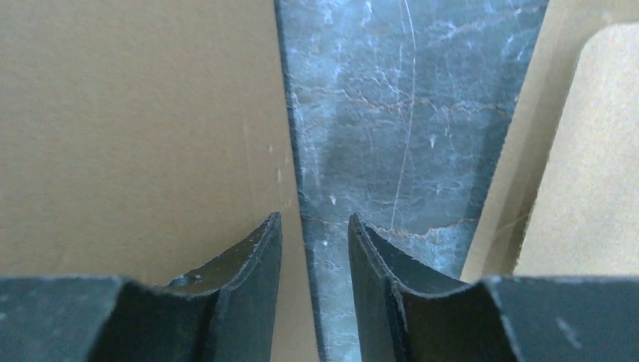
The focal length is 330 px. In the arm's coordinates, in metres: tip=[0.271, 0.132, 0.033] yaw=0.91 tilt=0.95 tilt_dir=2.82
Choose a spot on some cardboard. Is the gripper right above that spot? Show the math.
Cardboard: at (147, 173)
Going straight down, the gripper lands at: (335, 213)
Gap right in the image ≈ -0.028 m
Gap up in the image ≈ 0.020 m
Image right, in the arm's axes = (cos(yaw), sin(yaw)) = (cos(0.91), sin(0.91)) = (0.614, 0.790)
Image up, in the arm's axes = (-sin(yaw), cos(yaw)) = (-0.790, 0.614)
Move = gap right × image right + gap up × image up = -0.028 × (0.614, 0.790) + 0.020 × (-0.790, 0.614) = (-0.033, -0.010) m
New position = tip + move = (0.271, 0.132) + (-0.033, -0.010) = (0.238, 0.122) m
Length of the move = √((-0.033)² + (-0.010)²) = 0.034 m
Lined up (within 0.02 m)? 0.034 ≥ 0.02, so no
